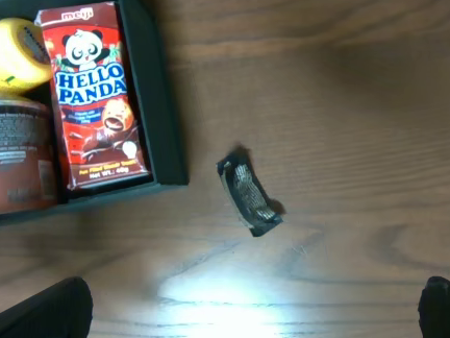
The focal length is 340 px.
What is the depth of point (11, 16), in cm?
29.5
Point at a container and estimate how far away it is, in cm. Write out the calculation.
Position in the image: (3, 124)
Opposite edges: (1, 99), (18, 211)
Size in pixels = √((18 - 1)² + (211 - 99)²) = 113 px
Physical size ≈ 9.9 cm
Distance = focal length · physical size / size in pixels = 340 · 9.9 / 113 = 29.8 cm
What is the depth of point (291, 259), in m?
0.331
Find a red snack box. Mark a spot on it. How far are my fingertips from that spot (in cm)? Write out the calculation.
Where the fingertips would meet: pixel (253, 305), depth ≈ 9.5 cm
Red snack box: pixel (96, 120), depth ≈ 25.8 cm
Forward = object depth - fingertip depth = 25.8 - 9.5 = 16.3 cm
Right of the fingertips ≈ -12.1 cm
Down from the fingertips ≈ -8.1 cm
Total distance = √(forward² + right² + down²) = √(16.3² + (-12.1)² + (-8.1)²) = 21.9 cm
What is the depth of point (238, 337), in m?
0.335
